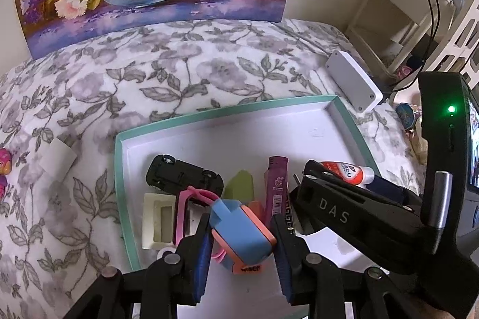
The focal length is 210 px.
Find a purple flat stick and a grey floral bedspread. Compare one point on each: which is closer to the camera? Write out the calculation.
Purple flat stick: pixel (275, 184), depth ≈ 19.8 cm
Grey floral bedspread: pixel (173, 75), depth ≈ 26.7 cm
Comparison: 19.8 < 26.7
Closer: purple flat stick
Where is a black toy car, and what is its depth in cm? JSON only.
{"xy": [183, 176], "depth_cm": 18.8}
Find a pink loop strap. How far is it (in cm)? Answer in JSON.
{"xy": [190, 205], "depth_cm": 17.4}
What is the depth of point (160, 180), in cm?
18.4
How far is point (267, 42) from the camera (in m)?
0.330
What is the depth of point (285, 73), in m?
0.303
